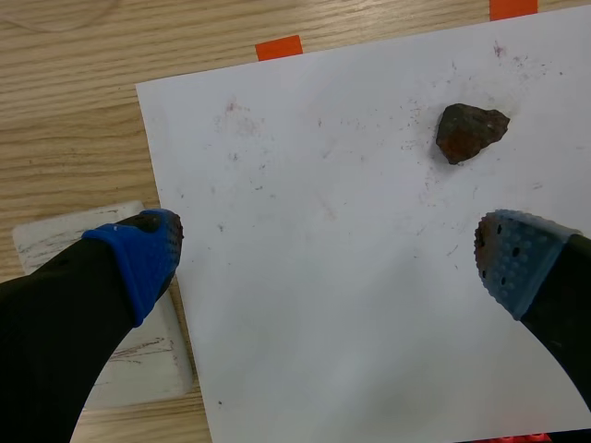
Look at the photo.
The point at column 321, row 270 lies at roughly 18 centimetres from the camera.
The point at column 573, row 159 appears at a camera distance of 17 centimetres.
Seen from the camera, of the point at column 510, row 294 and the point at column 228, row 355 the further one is the point at column 228, row 355.
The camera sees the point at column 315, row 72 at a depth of 16 centimetres.
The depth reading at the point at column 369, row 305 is 18 centimetres.
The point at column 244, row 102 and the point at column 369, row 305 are 12 centimetres apart.
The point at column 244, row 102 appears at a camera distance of 17 centimetres.
